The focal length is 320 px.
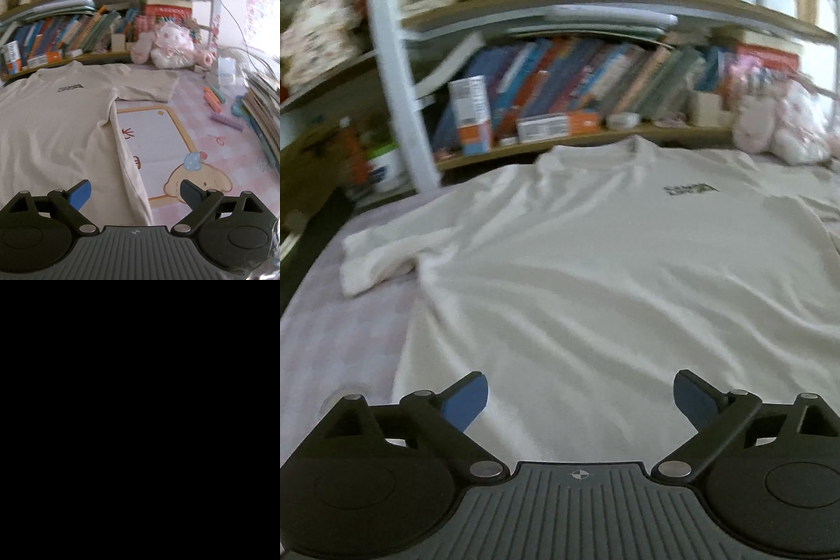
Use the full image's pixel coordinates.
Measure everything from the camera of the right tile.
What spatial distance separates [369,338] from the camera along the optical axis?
0.274 meters

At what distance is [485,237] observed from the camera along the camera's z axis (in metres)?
0.375

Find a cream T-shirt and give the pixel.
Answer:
(602, 268)

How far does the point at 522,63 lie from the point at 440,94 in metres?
0.176

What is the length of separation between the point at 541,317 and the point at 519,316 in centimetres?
1.9

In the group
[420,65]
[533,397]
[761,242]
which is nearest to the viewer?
[533,397]

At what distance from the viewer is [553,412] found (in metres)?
0.195

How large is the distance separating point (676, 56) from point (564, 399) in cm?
66.0

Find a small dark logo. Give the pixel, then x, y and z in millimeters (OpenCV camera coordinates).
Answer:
(691,188), at (181, -130, 411)

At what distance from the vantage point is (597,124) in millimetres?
544

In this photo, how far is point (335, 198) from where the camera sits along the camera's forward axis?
0.511m

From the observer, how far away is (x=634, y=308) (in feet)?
0.831

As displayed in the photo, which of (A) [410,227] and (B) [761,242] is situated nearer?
(B) [761,242]

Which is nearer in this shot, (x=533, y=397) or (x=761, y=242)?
(x=533, y=397)

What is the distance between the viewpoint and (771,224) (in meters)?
0.325

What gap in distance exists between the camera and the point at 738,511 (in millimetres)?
39

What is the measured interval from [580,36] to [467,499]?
0.660 metres

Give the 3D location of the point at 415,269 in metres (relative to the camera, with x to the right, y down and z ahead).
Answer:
(-0.169, -0.014, 0.350)

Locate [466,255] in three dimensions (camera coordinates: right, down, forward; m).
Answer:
(-0.104, -0.028, 0.349)
